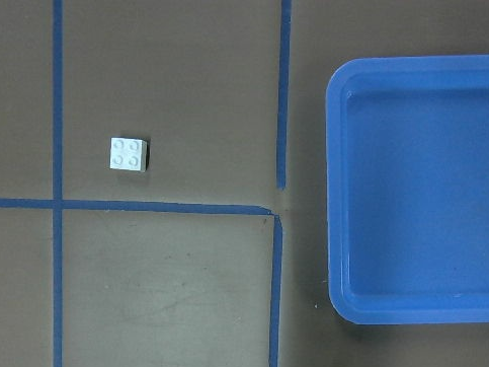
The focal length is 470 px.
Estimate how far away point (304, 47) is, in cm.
49.0
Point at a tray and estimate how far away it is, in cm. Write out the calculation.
Pixel: (341, 203)
Endpoints: (457, 55), (461, 322)
Apparent size = √((461 - 457)² + (322 - 55)²) = 267 px
Physical size ≈ 26.4 cm
Distance = focal length · physical size / apparent size = 470 · 26.4 / 267 = 46.5 cm
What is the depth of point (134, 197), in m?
0.509
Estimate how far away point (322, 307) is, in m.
0.513
